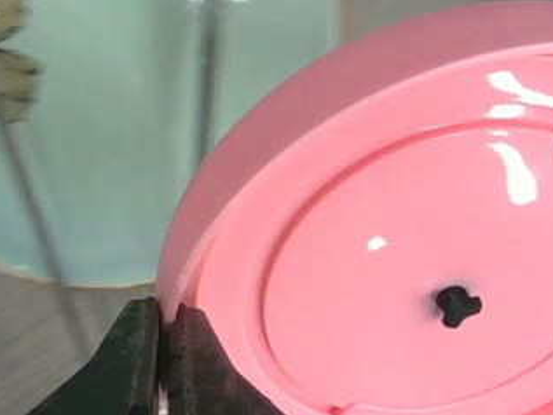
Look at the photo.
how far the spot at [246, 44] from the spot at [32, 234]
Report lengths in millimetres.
121 millimetres
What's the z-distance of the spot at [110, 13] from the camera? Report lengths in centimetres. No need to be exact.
30 centimetres
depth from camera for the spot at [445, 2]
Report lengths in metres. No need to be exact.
0.34 metres
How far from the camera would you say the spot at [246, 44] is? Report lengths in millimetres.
315 millimetres
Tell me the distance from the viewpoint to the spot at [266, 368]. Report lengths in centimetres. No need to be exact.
16 centimetres
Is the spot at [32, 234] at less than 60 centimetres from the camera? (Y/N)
Y
